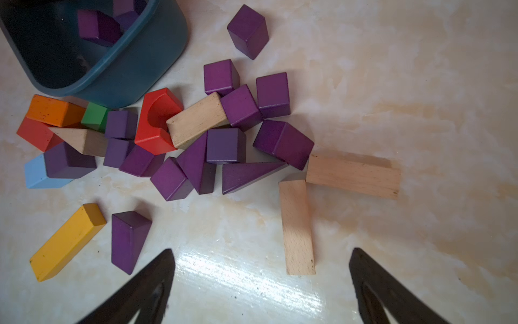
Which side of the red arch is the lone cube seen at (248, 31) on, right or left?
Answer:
right
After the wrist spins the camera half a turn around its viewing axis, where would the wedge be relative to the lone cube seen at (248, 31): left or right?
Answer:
right
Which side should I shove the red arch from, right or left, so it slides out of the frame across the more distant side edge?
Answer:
left
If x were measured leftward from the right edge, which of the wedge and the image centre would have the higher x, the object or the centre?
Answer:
the object
